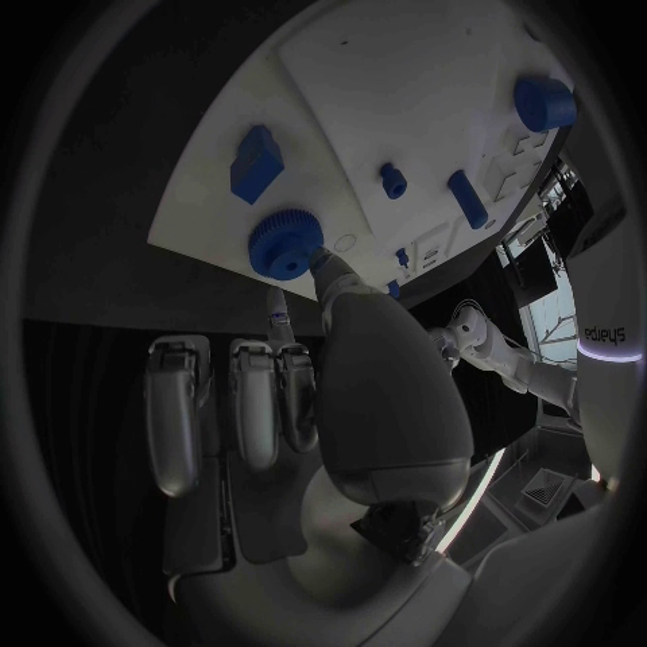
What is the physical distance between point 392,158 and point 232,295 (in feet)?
0.61

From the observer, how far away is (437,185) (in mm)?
106

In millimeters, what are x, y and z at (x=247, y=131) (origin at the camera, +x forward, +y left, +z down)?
(62, 34, -72)

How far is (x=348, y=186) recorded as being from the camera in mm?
110

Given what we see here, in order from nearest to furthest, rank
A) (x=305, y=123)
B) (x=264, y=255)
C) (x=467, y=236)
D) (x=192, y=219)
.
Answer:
(x=305, y=123) → (x=192, y=219) → (x=264, y=255) → (x=467, y=236)

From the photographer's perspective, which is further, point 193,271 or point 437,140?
point 193,271

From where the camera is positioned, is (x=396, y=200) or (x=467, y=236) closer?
(x=396, y=200)

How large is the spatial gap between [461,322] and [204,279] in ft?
1.60

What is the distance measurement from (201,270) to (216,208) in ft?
0.22

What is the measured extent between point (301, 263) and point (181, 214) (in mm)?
89

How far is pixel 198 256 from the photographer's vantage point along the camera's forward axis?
0.379ft

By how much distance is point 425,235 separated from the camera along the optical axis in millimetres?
197

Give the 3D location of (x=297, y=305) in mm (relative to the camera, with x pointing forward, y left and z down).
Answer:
(271, 34, -21)

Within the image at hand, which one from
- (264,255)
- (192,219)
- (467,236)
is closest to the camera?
(192,219)

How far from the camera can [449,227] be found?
0.19 m

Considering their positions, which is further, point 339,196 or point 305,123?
point 339,196

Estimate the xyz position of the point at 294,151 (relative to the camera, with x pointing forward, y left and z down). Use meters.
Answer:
(0.079, 0.013, -0.073)

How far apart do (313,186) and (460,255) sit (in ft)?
1.26

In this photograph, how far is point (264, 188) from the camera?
0.217 ft

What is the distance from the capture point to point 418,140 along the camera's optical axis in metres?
0.07

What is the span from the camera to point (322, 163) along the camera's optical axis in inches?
3.52

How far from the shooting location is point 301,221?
113 mm

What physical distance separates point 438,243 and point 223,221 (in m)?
0.26
